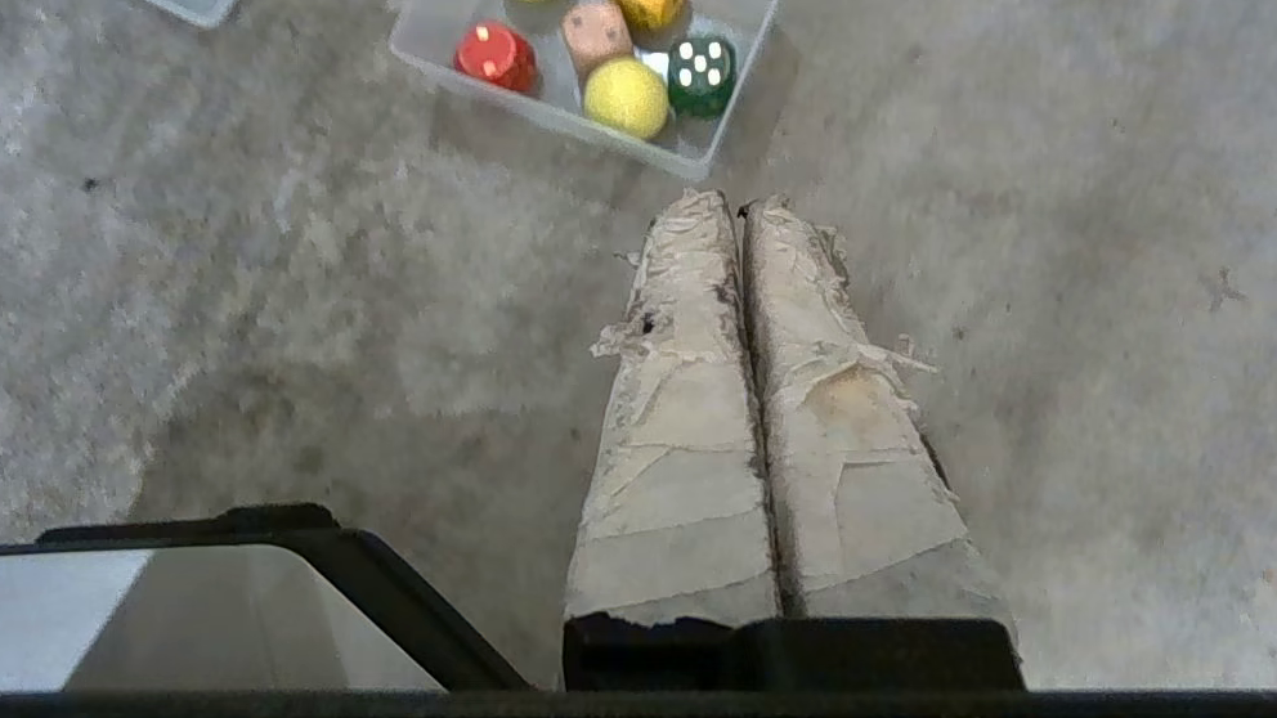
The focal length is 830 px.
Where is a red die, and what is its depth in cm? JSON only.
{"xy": [492, 53], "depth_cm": 65.2}
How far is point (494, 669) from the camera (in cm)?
43.1
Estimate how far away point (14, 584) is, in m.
0.396
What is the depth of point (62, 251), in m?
0.717
